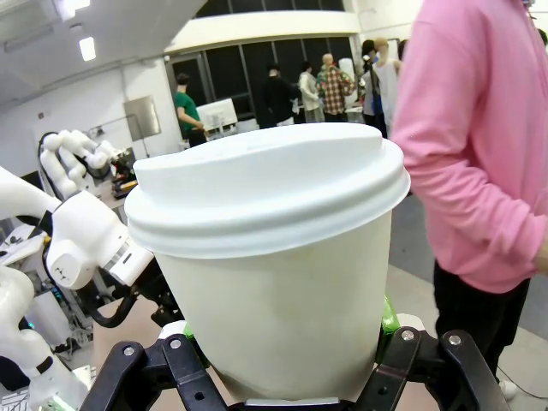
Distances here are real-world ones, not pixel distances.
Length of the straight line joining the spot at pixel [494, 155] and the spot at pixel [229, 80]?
Approximately 625 centimetres
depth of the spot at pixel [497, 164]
Approximately 40 centimetres
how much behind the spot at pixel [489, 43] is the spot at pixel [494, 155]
Approximately 7 centimetres
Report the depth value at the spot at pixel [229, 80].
Approximately 595 centimetres
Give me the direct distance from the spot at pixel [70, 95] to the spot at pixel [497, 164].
Approximately 638 centimetres
